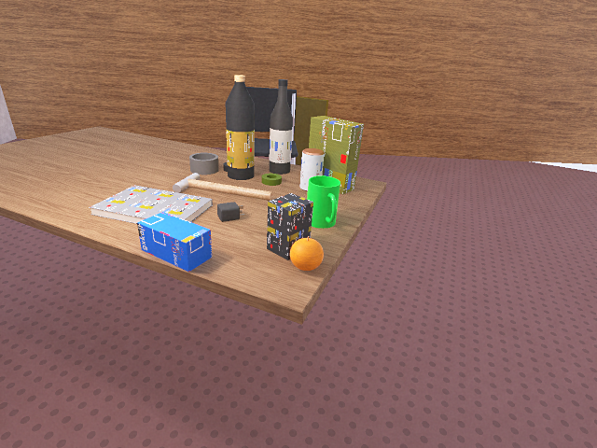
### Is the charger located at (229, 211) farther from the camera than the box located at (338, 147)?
nope

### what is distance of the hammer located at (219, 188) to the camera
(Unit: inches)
39.6 inches

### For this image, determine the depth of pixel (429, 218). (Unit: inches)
107.9 inches

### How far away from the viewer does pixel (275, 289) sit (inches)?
24.9 inches

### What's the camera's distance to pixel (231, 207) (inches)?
33.5 inches

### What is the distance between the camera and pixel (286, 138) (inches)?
45.3 inches

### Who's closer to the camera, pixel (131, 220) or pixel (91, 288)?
pixel (131, 220)

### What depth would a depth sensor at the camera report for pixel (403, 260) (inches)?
85.0 inches

